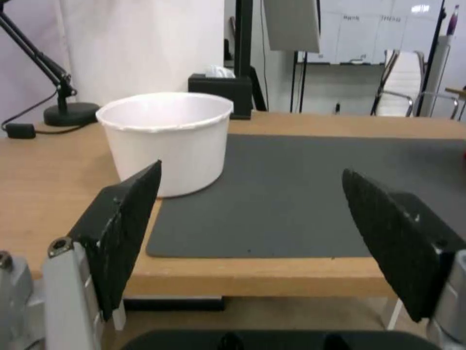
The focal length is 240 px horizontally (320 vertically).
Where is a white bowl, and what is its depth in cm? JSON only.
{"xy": [178, 129], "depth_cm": 31.6}
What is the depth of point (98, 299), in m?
0.075
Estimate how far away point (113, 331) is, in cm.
108.7
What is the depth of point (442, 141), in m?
0.653
